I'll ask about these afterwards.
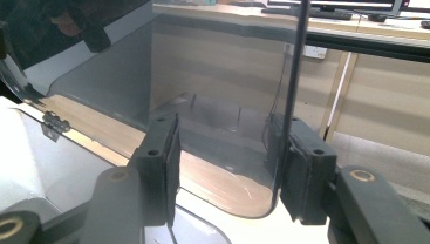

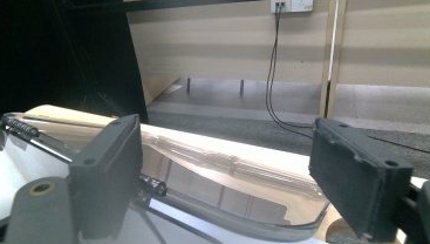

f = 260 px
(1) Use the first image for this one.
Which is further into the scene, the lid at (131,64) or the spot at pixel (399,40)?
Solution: the spot at pixel (399,40)
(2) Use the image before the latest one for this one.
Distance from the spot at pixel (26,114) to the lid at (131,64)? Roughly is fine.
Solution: 14 cm
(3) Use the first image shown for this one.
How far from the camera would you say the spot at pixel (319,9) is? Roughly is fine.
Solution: 140 cm
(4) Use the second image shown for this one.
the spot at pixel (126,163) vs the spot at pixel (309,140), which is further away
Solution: the spot at pixel (309,140)
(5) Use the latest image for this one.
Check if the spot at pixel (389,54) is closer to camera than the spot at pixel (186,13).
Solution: yes
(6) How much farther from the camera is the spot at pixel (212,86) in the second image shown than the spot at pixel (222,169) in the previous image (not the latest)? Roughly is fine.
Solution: 185 cm
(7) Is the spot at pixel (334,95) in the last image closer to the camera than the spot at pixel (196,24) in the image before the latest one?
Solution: no
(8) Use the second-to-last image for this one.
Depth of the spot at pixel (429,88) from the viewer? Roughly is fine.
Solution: 103 cm
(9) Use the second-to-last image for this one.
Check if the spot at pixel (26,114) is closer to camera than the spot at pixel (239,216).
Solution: no
